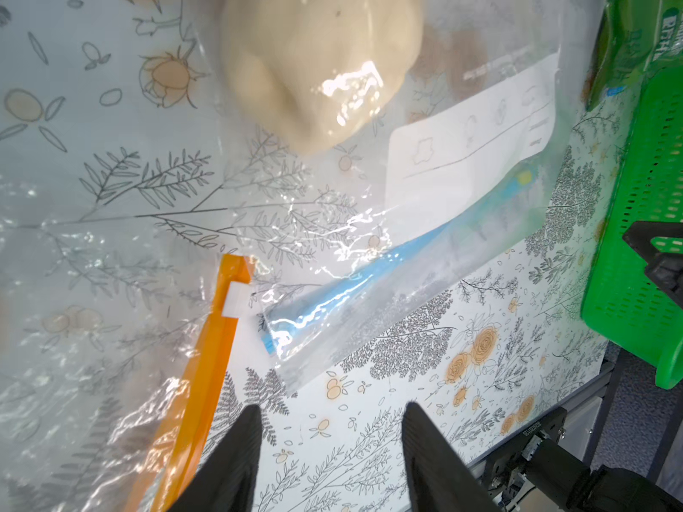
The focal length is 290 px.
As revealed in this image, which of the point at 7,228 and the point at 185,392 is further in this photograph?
the point at 185,392

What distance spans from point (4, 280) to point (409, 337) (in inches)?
9.03

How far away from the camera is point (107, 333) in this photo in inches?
4.82

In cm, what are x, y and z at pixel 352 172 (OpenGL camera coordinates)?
(0.6, 4.6, -16.8)

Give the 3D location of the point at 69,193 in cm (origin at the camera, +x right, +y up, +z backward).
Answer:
(-10.4, 2.2, -10.5)

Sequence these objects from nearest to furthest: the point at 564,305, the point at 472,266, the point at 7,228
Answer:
the point at 7,228 < the point at 472,266 < the point at 564,305

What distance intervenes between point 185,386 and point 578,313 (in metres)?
0.497

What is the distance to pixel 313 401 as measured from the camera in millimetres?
197

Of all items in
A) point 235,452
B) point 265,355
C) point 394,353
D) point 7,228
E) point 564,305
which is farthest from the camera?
point 564,305

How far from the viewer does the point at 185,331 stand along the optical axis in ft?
0.459

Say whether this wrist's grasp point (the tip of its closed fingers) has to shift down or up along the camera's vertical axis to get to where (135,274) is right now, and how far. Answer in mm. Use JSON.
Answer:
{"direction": "up", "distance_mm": 42}

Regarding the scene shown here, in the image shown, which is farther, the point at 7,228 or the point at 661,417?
the point at 661,417

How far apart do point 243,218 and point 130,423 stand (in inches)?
4.28

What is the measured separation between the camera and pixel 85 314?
0.381 feet

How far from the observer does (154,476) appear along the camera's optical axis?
0.488ft

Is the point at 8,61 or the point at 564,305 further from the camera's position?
the point at 564,305

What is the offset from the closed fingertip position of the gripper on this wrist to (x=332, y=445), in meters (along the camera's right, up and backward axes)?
(-0.003, -0.083, -0.122)

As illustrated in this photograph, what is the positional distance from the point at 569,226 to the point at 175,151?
396 millimetres

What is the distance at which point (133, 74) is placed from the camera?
10.7 centimetres

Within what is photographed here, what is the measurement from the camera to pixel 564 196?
0.314 metres

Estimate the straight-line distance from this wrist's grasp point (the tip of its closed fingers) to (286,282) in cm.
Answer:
8.1

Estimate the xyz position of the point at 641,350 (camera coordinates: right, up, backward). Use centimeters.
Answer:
(36.5, -10.8, -37.0)

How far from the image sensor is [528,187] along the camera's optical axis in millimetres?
273

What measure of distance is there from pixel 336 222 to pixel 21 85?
13.6 cm

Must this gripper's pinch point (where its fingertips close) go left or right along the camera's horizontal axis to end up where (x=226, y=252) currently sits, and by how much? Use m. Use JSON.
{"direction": "left", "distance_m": 0.053}

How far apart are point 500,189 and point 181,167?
0.790 ft

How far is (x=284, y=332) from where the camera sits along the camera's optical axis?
171 mm
